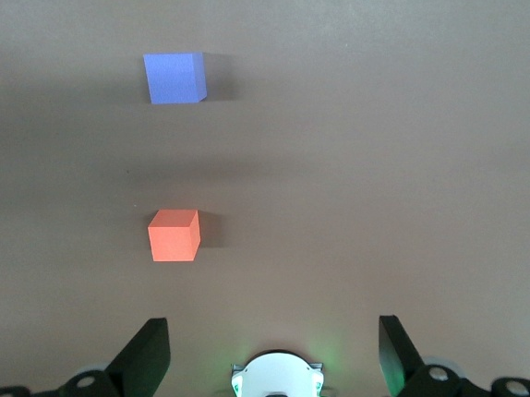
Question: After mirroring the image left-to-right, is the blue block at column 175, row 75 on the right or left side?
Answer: Right.

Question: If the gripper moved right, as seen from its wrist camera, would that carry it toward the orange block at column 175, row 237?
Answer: No.

